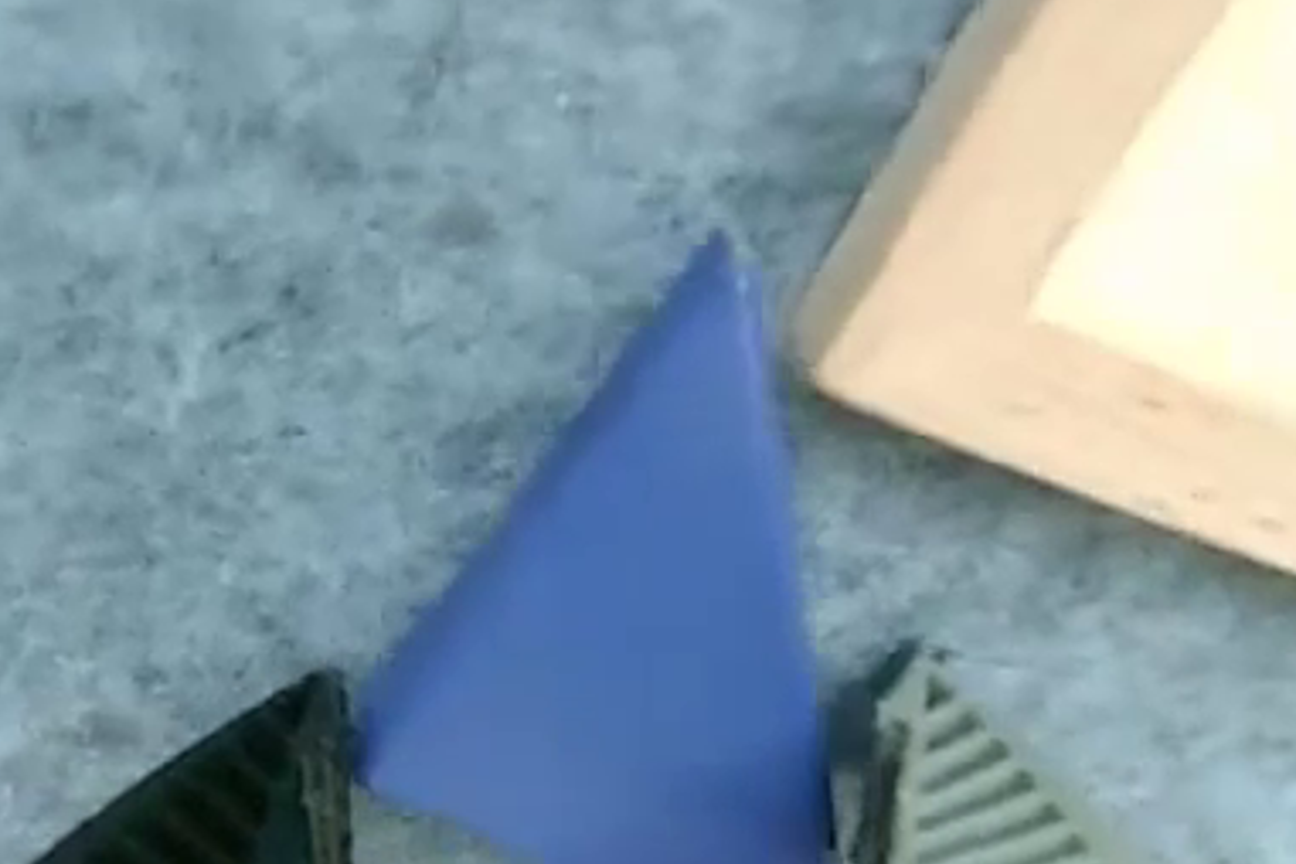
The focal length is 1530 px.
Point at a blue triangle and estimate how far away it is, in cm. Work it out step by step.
Pixel: (596, 702)
Edges: (393, 659), (799, 613)
Span in pixels = sqrt((799 - 393)^2 + (659 - 613)^2) = 409 px
Real span: about 3.0 cm
Depth = focal length * real span / span in pixels = 1530 * 3.0 / 409 = 11.2 cm
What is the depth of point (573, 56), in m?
0.093
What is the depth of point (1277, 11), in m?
0.089
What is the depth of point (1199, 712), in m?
0.119
